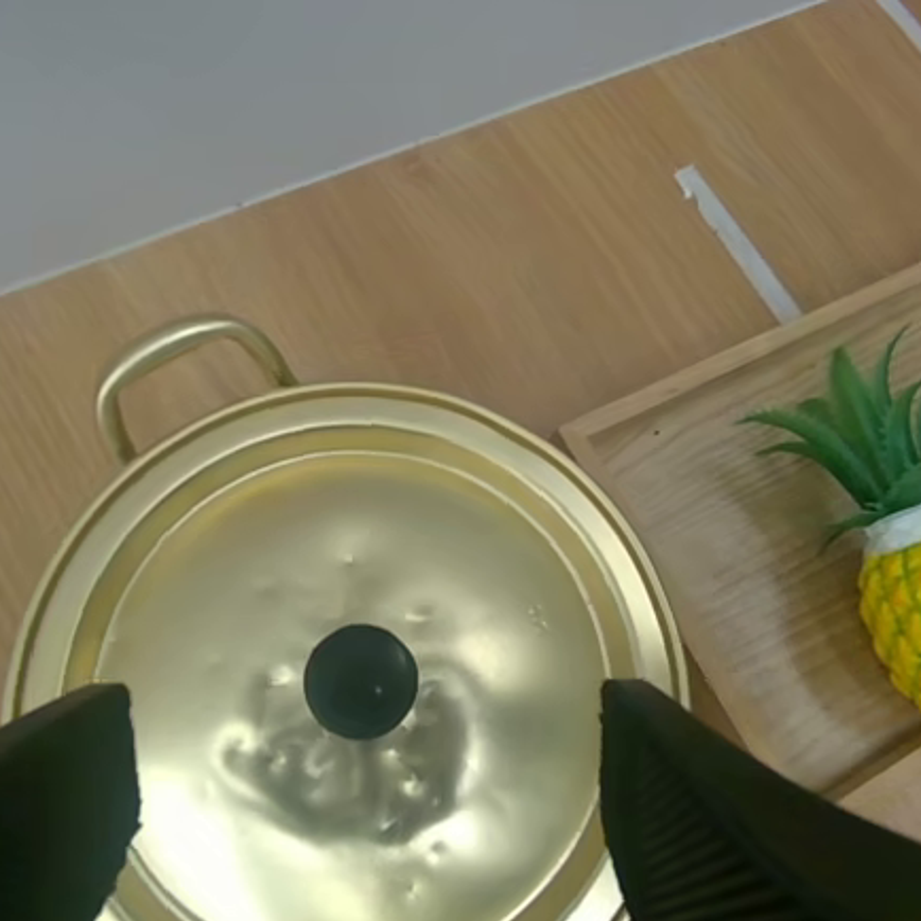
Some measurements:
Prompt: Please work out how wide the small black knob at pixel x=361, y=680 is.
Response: about 25 mm

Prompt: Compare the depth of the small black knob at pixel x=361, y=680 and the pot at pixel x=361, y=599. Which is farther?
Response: the pot

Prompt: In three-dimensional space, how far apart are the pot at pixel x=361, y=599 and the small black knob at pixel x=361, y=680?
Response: about 36 mm

